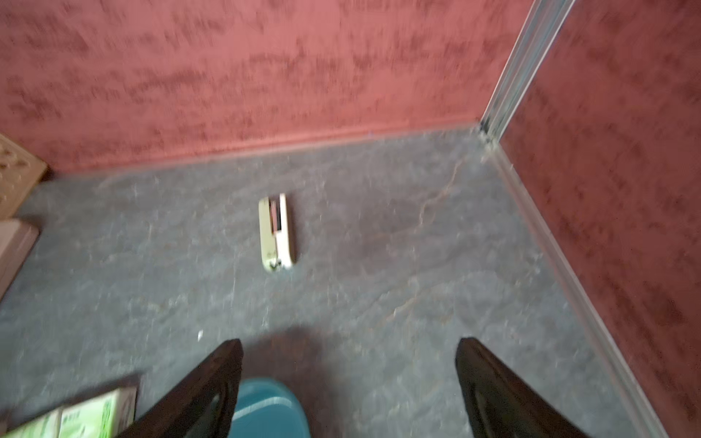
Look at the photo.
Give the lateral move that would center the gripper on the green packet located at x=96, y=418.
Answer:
left 246 mm
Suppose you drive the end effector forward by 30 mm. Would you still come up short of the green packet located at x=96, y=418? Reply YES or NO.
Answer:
YES
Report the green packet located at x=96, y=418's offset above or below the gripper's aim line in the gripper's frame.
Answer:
down 188 mm
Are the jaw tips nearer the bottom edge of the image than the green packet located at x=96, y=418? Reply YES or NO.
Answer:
NO
